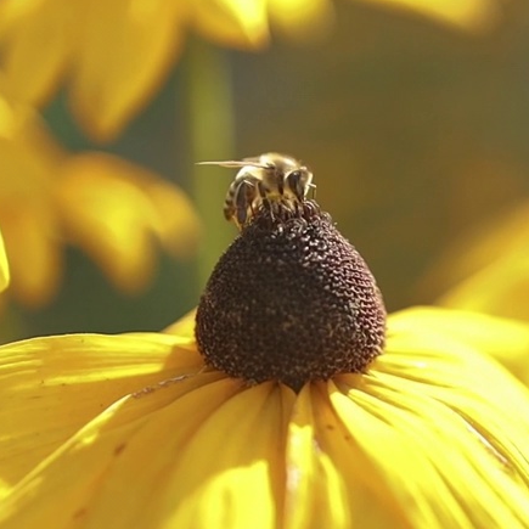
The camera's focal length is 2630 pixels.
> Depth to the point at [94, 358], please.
Approx. 0.282 m
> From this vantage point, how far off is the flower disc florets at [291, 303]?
Approx. 0.278 m
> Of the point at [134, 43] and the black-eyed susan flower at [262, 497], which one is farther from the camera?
The point at [134, 43]
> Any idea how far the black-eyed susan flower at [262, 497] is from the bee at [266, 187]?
Approx. 0.043 m
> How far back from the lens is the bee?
Approx. 0.286 m
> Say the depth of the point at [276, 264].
Approx. 0.282 m
